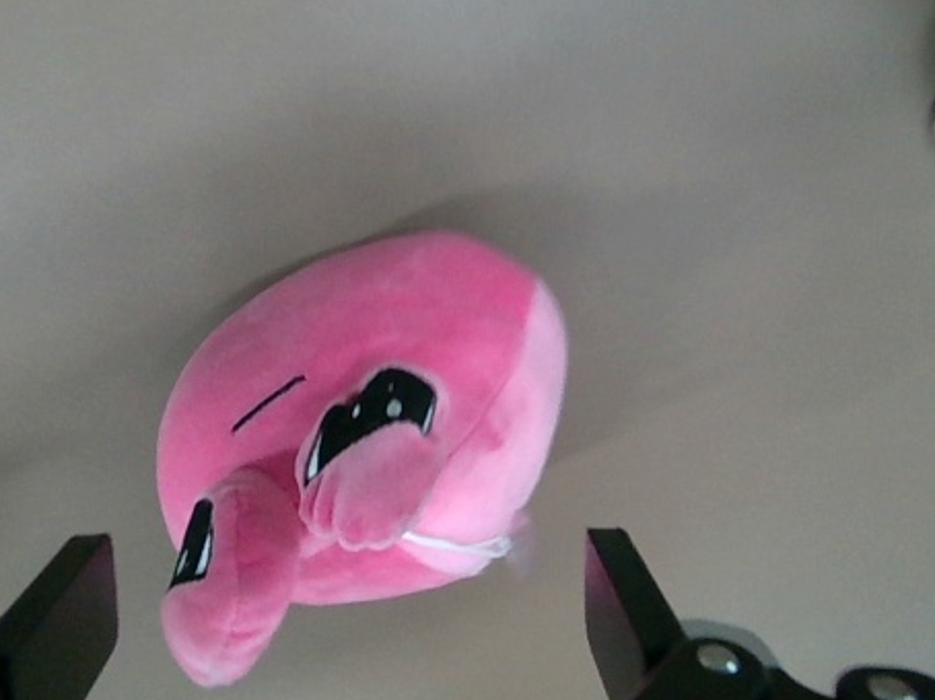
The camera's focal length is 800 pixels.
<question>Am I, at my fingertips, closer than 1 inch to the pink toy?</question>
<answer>No</answer>
